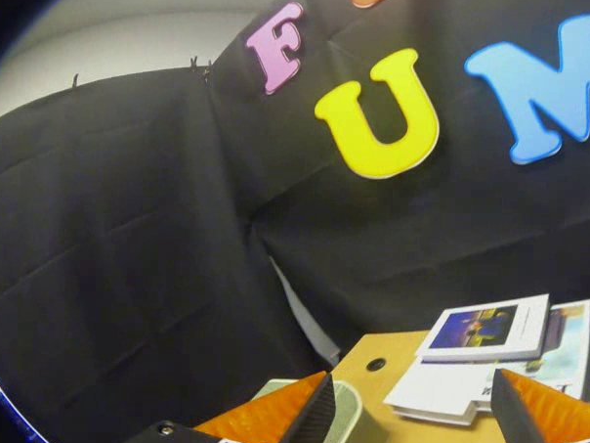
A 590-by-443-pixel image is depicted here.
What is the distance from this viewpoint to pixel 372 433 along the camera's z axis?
40.9 centimetres

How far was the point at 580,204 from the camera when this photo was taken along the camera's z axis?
425mm

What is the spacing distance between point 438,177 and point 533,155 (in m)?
0.221

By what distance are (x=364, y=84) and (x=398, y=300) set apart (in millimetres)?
671

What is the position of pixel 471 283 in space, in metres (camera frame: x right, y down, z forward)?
(0.408, 0.167, 0.657)

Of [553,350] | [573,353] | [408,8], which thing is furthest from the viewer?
[408,8]

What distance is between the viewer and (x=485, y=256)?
2.011 ft

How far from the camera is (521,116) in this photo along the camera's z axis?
0.474 meters

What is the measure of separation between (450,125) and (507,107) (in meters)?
0.132

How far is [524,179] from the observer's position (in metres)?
0.506

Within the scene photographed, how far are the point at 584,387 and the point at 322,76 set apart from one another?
95.9cm

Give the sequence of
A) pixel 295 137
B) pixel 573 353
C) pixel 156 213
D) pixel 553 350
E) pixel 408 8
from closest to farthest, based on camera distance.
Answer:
pixel 573 353 → pixel 553 350 → pixel 408 8 → pixel 295 137 → pixel 156 213

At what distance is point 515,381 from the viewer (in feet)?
0.317

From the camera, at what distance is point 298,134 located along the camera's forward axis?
0.932 m

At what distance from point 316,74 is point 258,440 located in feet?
3.030

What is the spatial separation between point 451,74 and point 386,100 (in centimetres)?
17.3

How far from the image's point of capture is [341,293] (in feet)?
3.281

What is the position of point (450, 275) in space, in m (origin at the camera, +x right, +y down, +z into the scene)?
(0.369, 0.148, 0.693)

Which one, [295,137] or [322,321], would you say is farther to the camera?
[322,321]

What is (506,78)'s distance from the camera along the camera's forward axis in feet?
1.546

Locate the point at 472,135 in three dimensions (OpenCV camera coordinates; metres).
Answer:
(0.345, -0.214, 0.564)

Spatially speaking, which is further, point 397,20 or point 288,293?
point 288,293

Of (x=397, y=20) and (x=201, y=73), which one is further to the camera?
(x=201, y=73)
